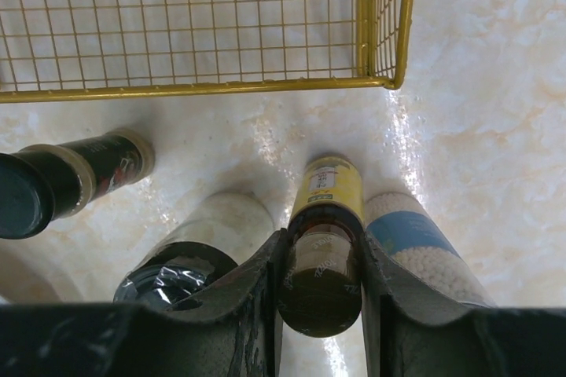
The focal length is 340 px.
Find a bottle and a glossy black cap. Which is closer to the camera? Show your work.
Bottle: pixel (320, 288), depth ≈ 10.9 cm
Glossy black cap: pixel (26, 194), depth ≈ 15.1 cm
Depths: 10.9 < 15.1
Answer: bottle
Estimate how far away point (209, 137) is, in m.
0.249
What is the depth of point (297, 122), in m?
0.247
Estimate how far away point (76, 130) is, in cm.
24.5
